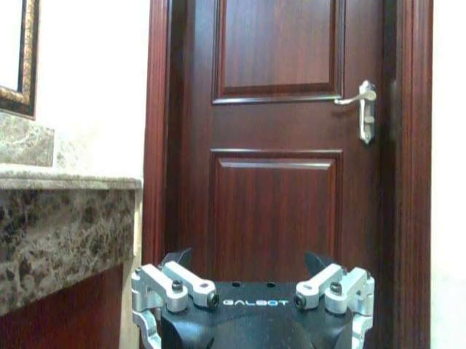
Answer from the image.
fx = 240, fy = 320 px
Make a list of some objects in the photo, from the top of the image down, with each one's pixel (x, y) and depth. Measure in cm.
1. ornate framed mirror: [19, 19]; 72.5 cm
2. dark red wooden door: [265, 170]; 79.0 cm

